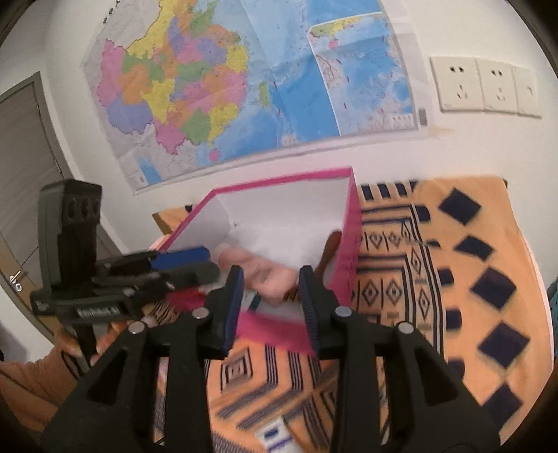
### Depth to the point at (273, 35), please.
A: 43.9 inches
B: 20.7 inches
C: 9.7 inches
C

### quick check: the point at (142, 171) or the point at (257, 287) closer to cam?
A: the point at (257, 287)
B: the point at (142, 171)
A

### Is it the point at (258, 271) or the point at (108, 305) that's closer to the camera?
A: the point at (258, 271)
B: the point at (108, 305)
B

### Depth estimate for the point at (373, 280), please.
A: 18.5 inches
B: 10.3 inches
C: 3.2 inches
D: 5.7 inches
B

### How far from the camera would you say the point at (370, 309) is?
A: 6.0 inches
B: 9.0 inches
B

